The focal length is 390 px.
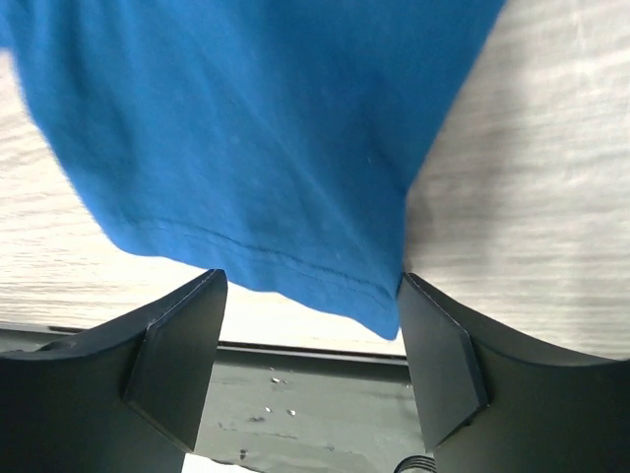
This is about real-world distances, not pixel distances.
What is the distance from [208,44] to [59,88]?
72 mm

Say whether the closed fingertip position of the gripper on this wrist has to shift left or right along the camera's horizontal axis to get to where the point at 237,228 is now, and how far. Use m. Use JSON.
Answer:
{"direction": "left", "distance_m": 0.033}

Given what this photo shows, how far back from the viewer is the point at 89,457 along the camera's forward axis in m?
0.07

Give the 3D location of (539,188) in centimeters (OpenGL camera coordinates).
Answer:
(7.5, 1.6, -12.9)

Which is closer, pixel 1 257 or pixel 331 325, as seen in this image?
pixel 331 325

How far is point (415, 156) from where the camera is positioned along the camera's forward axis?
136 millimetres

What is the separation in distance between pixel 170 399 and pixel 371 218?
0.09m

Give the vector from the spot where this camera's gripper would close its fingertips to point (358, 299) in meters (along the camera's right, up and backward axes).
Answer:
(0.022, -0.010, -0.021)

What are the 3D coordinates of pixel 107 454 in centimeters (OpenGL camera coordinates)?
(-4.0, -4.1, -7.2)

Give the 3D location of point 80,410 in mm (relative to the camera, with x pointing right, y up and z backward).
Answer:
(-37, -27, -60)

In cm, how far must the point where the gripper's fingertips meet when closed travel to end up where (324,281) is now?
2.4

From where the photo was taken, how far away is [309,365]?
213mm

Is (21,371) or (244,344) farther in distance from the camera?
(244,344)

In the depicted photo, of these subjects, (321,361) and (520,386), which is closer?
(520,386)

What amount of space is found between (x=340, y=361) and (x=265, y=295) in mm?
53

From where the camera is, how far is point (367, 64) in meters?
0.12

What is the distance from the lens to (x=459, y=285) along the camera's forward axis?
15.7cm

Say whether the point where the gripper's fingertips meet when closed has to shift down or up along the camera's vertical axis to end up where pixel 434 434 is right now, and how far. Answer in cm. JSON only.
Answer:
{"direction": "down", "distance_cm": 3.6}

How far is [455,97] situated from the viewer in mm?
123

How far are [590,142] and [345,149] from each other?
0.250ft

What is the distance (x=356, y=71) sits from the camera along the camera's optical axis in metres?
0.12

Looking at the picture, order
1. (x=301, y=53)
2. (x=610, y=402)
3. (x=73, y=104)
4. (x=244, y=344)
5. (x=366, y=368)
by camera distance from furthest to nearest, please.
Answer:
(x=244, y=344)
(x=366, y=368)
(x=73, y=104)
(x=301, y=53)
(x=610, y=402)

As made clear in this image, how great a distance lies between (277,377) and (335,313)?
72mm

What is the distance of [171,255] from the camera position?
199mm

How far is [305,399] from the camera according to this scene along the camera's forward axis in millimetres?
227

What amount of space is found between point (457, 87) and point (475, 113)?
1.1 centimetres

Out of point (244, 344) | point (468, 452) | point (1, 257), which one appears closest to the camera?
point (468, 452)
